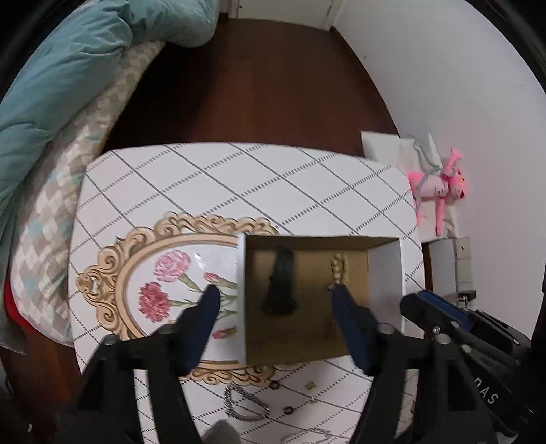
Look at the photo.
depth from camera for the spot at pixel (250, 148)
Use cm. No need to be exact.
28 cm or so.
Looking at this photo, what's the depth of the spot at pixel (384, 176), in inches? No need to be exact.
Depth: 12 in.
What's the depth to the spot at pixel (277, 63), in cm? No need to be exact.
About 95 cm.
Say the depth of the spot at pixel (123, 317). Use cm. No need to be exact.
Its depth is about 20 cm.
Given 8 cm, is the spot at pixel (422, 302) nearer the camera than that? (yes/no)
no
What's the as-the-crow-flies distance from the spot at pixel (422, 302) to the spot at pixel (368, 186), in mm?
Looks like 227 mm.
